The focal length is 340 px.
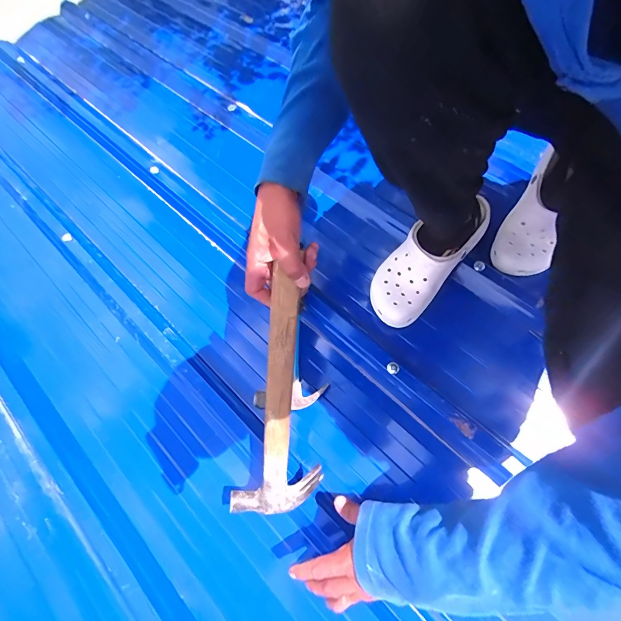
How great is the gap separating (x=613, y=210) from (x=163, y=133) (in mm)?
951

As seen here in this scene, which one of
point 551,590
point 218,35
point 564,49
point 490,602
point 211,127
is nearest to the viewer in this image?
point 564,49

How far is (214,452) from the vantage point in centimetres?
57.3

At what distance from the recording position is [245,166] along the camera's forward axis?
0.91 metres

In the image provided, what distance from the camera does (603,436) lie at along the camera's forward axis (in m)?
0.28

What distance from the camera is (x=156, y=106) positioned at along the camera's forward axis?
0.95 m

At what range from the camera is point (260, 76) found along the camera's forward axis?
93.6 cm

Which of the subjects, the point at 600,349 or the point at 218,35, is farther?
the point at 218,35

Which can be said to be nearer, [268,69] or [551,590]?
[551,590]

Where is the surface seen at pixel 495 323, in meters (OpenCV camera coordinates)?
(0.356, 0.025, 0.653)

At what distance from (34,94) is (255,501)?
51.75 inches

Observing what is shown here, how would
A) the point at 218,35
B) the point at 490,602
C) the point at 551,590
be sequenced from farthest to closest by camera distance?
the point at 218,35
the point at 490,602
the point at 551,590

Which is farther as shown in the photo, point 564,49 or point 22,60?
point 22,60

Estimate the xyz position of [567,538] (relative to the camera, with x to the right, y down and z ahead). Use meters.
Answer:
(0.197, 0.175, 0.259)

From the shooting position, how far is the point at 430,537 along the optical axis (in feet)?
1.09

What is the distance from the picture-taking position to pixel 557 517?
0.893 ft

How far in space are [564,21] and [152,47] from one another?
128.6cm

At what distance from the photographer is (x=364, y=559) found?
360 mm

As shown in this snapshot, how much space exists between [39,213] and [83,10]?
35.03 inches

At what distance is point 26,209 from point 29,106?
453 mm

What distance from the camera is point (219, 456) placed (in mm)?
565

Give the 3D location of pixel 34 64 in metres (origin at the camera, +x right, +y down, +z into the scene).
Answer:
(-0.840, -0.747, 1.029)

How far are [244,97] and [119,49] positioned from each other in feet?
1.62
